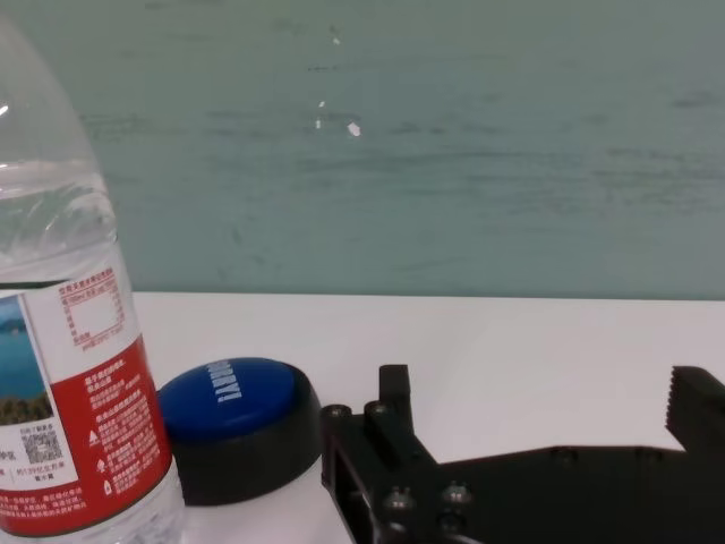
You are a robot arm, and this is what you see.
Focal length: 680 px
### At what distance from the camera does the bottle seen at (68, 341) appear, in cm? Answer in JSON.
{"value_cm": 21.7}

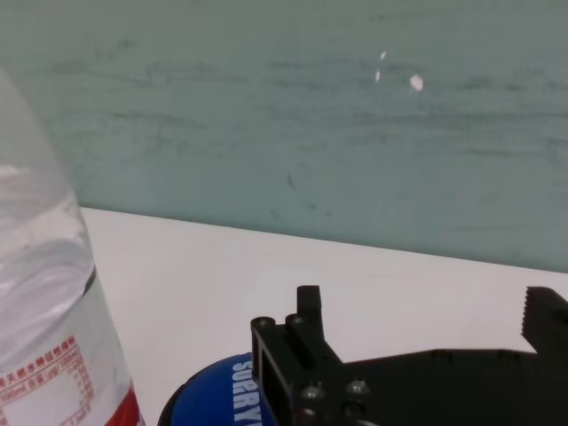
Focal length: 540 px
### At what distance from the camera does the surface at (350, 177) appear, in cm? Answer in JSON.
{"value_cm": 40.1}

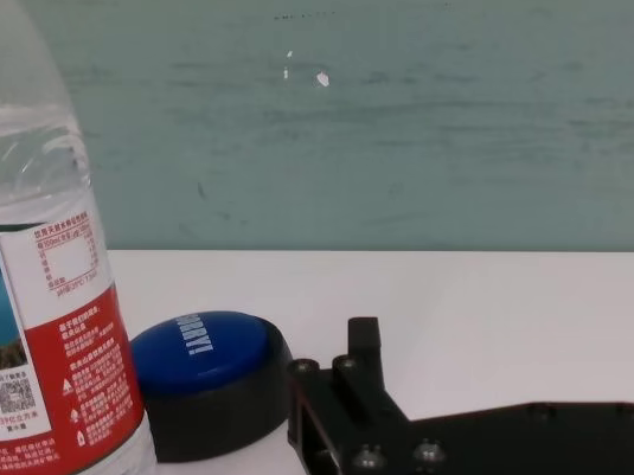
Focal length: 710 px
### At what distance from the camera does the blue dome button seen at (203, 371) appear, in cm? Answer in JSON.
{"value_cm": 30.2}

